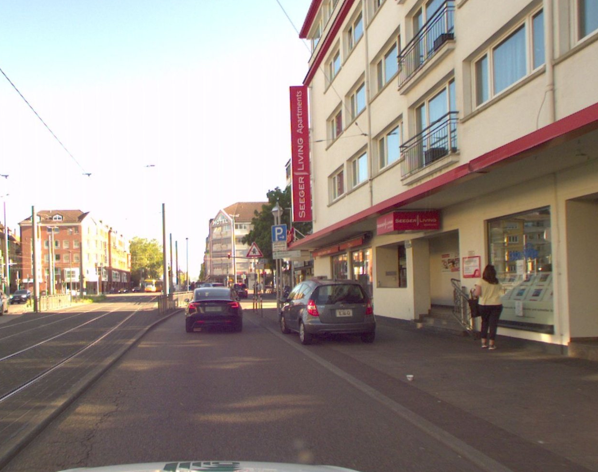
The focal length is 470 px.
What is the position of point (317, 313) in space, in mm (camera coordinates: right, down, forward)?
(348, 1862, 11456)

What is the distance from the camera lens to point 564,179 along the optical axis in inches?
385

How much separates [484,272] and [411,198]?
133 inches

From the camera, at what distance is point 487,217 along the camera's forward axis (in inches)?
471

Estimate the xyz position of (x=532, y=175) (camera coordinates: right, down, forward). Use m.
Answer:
(4.27, -1.07, 10.34)

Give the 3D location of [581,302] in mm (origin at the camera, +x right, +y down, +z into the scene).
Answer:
(4889, 1261, 9668)

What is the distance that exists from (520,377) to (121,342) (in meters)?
8.48

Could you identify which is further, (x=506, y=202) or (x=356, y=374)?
(x=506, y=202)

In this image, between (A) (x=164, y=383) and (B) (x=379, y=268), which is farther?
(B) (x=379, y=268)

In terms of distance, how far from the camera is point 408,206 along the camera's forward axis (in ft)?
44.2

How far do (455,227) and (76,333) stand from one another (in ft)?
37.4

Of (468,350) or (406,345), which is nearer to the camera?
(468,350)

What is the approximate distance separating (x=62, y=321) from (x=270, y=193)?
1274 inches

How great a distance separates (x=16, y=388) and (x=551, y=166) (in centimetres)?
975

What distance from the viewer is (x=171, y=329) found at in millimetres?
15602

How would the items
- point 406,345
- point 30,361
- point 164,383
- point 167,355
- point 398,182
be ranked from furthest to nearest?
point 398,182, point 406,345, point 167,355, point 30,361, point 164,383

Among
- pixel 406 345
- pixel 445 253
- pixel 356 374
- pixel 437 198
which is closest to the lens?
pixel 356 374

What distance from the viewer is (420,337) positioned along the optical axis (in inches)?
493

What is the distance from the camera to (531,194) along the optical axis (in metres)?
10.5

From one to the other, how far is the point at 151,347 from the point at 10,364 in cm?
358

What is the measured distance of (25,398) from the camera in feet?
17.5

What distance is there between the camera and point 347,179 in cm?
2172

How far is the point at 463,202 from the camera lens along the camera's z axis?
42.1ft
